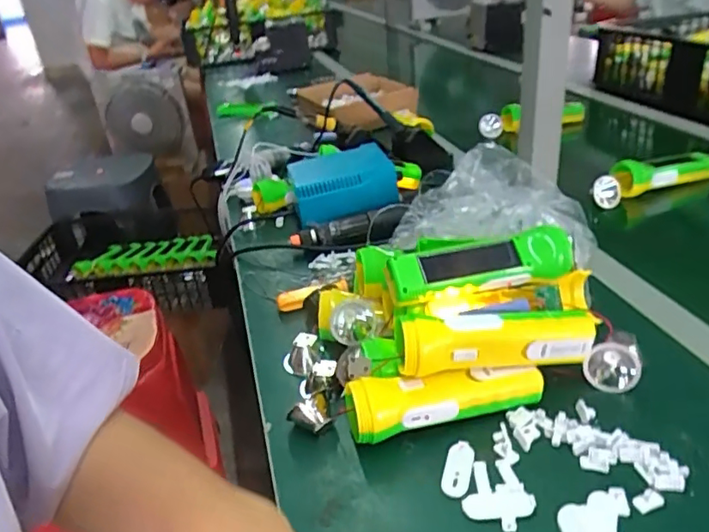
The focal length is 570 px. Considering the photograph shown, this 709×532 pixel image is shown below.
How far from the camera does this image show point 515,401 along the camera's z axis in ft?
1.58

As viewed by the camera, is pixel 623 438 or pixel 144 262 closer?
pixel 623 438

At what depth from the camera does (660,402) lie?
1.608 ft

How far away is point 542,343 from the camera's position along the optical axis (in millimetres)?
473

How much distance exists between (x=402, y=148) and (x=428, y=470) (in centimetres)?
68.8

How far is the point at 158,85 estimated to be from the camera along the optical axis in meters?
2.48

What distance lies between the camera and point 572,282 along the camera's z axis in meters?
0.53

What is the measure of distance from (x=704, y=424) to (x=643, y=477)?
86 mm

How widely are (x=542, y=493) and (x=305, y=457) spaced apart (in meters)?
0.19

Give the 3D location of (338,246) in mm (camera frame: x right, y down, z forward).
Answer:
(-21, -26, 766)

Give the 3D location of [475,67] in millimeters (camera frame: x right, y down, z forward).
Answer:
(445, -728, 2077)

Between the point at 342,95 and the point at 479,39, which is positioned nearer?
the point at 342,95

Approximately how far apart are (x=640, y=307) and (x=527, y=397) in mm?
215

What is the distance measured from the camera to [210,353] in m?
1.64

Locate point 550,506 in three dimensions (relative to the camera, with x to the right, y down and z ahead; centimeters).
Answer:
(14.0, 17.1, 40.4)

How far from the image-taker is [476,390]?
47.2 cm

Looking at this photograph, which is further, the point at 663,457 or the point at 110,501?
the point at 663,457

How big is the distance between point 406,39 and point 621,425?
8.030 feet

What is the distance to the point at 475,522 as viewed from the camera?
0.40m

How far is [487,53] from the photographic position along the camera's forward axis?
6.762 ft

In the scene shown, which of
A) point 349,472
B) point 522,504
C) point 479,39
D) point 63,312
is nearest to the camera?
point 63,312

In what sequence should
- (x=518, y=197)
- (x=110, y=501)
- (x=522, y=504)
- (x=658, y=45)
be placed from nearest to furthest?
1. (x=110, y=501)
2. (x=522, y=504)
3. (x=518, y=197)
4. (x=658, y=45)

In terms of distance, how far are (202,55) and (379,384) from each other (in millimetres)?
1915
